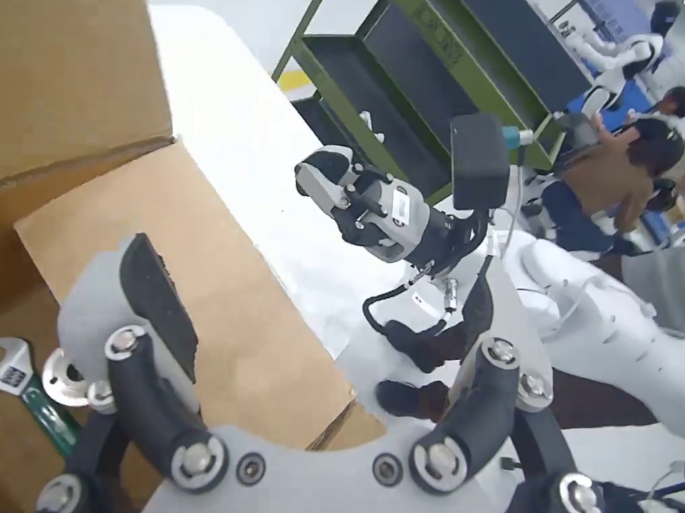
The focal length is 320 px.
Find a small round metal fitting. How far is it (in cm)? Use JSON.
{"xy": [60, 378], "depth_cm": 25.6}
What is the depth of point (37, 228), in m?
0.197
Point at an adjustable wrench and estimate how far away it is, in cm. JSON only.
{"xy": [18, 383], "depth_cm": 24.2}
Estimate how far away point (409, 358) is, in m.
1.254
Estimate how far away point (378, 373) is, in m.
1.162
